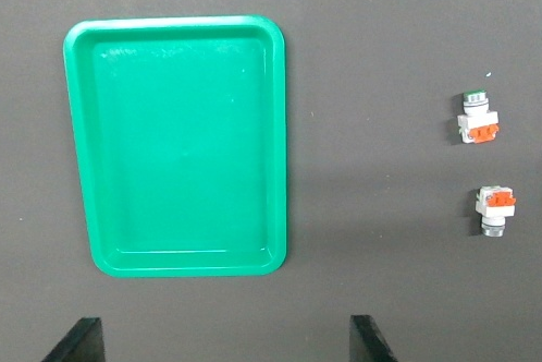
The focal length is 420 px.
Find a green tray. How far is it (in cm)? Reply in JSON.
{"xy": [177, 98], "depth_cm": 53.7}
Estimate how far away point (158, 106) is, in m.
0.540
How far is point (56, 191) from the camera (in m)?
0.573
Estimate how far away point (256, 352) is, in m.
0.640
